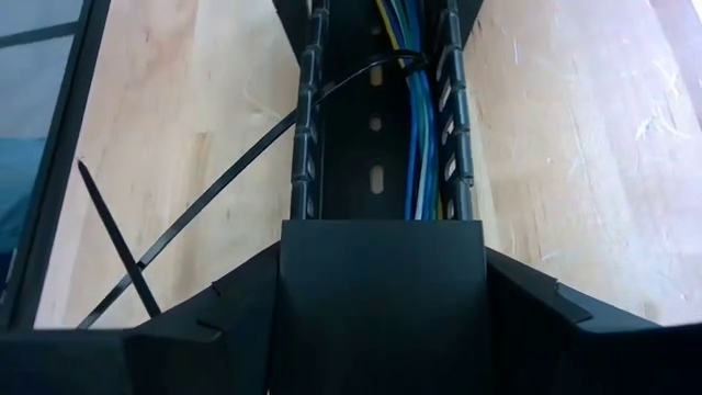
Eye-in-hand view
Tell me the distance between the duct at (308,121) and pixel (150,245).
1) 9.4 centimetres 2) 16.0 centimetres
=> 1
The duct at (308,121) is how far from the camera?
1) 5.0 centimetres 2) 2.4 centimetres 3) 10.5 centimetres
=> 3
farther from camera: pixel (387,336) than pixel (596,146)?
1) Yes 2) No
=> 2
What's the distance from my viewpoint to pixel (150,245)?
1) 14.8 centimetres 2) 22.3 centimetres 3) 33.7 centimetres 4) 50.8 centimetres
=> 1
how far is it pixel (387,336) to pixel (460,226)
1) 3.1 centimetres 2) 6.2 centimetres
=> 1
camera to pixel (189,288) distance pls
1) 4.2 centimetres 2) 7.6 centimetres 3) 13.9 centimetres
=> 3
Which of these is closer to the viewer: pixel (460,226) or pixel (573,74)?
1) pixel (460,226) 2) pixel (573,74)
=> 1
